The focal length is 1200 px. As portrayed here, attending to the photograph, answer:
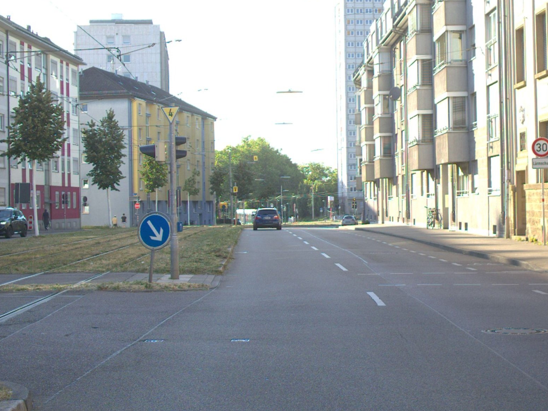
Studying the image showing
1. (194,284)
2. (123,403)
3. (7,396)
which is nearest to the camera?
(7,396)

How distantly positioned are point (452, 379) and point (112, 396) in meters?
2.92

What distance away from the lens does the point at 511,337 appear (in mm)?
13318

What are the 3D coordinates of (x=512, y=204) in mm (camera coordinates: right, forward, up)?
(8541, 43117, 38)

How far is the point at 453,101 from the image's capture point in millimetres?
51595

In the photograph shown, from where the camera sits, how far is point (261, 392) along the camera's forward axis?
9549mm

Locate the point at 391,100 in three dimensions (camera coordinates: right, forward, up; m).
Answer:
(7.73, 78.91, 6.87)

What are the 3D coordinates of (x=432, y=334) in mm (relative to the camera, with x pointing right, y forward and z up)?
(1801, 13648, -1455)

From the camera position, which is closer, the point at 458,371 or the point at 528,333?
the point at 458,371

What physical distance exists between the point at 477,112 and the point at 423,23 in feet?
43.1

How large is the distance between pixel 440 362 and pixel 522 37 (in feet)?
105

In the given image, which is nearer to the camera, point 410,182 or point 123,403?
point 123,403

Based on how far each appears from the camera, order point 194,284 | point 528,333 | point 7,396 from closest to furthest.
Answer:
point 7,396 → point 528,333 → point 194,284

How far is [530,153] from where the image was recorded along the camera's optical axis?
41.0 meters

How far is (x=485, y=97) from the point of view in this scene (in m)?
49.6

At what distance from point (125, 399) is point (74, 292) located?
36.2 feet

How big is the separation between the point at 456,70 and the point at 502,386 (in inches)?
1628

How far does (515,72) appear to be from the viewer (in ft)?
140

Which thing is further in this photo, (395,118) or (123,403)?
(395,118)

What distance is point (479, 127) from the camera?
165ft

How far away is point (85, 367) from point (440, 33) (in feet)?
168

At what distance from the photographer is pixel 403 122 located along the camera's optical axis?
78265 millimetres

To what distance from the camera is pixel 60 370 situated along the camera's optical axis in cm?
1057
